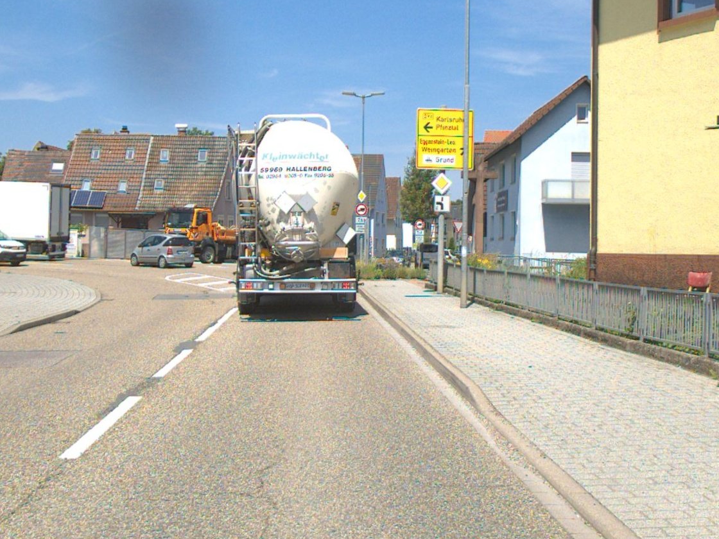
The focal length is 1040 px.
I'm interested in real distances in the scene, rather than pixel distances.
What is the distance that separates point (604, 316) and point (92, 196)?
59.5 m

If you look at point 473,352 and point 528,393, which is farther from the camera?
point 473,352

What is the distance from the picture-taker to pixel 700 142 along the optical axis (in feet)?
54.5

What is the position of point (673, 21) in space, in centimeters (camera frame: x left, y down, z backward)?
(-516, -389, -1703)

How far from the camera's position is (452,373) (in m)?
11.5

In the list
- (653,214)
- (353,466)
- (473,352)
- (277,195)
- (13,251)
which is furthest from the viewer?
(13,251)

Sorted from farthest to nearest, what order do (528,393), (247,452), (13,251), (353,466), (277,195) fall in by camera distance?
(13,251)
(277,195)
(528,393)
(247,452)
(353,466)

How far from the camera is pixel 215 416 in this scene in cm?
932

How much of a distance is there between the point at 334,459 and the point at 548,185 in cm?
4079

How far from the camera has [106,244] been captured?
6435 centimetres

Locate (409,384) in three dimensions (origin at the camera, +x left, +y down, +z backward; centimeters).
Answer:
(-54, 119, -1135)

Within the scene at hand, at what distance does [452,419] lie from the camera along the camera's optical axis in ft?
29.9

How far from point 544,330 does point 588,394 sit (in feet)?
21.9

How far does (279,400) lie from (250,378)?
66.1 inches

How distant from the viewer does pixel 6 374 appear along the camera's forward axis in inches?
481

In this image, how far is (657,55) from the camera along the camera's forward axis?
687 inches

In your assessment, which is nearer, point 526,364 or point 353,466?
point 353,466

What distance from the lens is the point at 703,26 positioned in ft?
54.2

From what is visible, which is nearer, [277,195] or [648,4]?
[648,4]

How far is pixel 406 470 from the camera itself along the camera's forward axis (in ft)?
23.3

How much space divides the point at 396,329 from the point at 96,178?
56.5m

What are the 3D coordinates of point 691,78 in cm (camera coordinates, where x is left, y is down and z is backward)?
(-537, -294, -1674)

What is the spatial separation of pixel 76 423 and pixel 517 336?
8073 mm
